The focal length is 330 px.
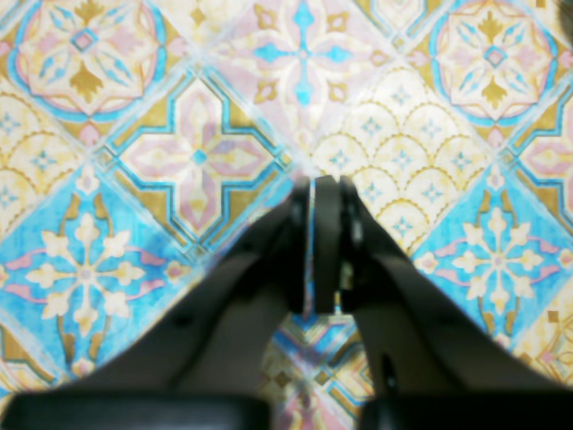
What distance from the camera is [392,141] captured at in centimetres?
19.6

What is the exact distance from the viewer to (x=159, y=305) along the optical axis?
0.19 m

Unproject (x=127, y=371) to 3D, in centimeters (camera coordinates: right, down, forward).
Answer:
(-2.5, 2.5, 5.4)

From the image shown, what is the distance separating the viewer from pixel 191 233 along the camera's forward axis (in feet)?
0.64

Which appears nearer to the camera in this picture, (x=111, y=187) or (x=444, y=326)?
(x=444, y=326)

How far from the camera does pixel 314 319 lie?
192 mm

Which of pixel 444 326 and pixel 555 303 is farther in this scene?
pixel 555 303

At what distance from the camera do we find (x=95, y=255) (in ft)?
0.64

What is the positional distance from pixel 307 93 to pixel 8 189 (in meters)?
0.18

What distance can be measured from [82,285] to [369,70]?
0.21m

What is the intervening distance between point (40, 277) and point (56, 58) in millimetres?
124

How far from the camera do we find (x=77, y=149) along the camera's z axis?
198 millimetres

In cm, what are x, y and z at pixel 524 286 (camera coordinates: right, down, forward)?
(15.2, 4.6, 18.9)

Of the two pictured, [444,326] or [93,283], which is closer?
[444,326]

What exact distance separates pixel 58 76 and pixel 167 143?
71mm

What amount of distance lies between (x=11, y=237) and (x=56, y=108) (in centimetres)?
7.6

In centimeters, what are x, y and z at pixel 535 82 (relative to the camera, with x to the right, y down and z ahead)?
(16.4, -8.7, 19.5)

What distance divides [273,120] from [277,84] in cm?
2.3

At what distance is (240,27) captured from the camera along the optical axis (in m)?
0.20

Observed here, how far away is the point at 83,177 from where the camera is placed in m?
0.20

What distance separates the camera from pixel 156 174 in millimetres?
197
